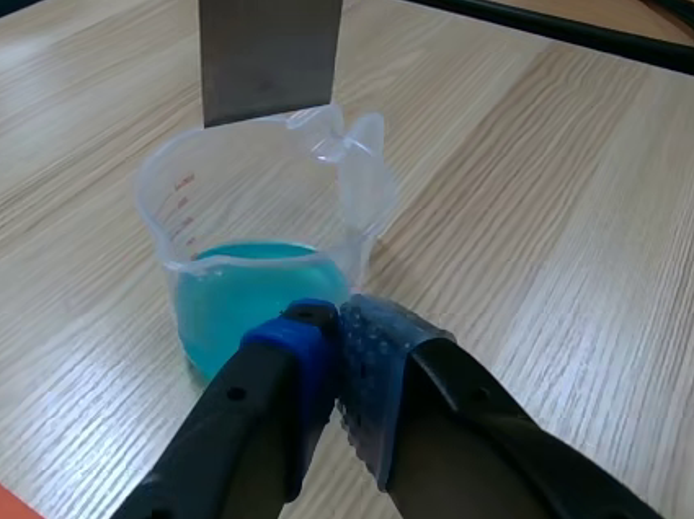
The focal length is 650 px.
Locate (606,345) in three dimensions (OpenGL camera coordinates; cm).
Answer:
(12.0, -4.0, -30.9)

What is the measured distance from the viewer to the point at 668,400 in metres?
0.288

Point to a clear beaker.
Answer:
(258,245)

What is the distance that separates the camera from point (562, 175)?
41.3 cm

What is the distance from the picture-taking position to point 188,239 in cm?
28.0

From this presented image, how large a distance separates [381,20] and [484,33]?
0.289 ft

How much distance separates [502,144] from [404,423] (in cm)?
36.0

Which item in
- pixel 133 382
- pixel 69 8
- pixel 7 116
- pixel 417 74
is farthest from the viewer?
pixel 69 8

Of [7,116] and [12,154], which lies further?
[7,116]

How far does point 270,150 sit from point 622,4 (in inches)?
19.61

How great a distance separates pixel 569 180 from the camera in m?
0.410

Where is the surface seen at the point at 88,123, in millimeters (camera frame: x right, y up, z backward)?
(-171, 91, -417)

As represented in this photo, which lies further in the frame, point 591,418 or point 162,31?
point 162,31

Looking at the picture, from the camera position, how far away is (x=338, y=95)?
468 millimetres

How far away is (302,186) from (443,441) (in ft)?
0.681

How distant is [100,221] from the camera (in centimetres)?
34.4

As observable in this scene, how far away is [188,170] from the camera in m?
0.264

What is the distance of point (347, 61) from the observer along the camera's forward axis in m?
0.509
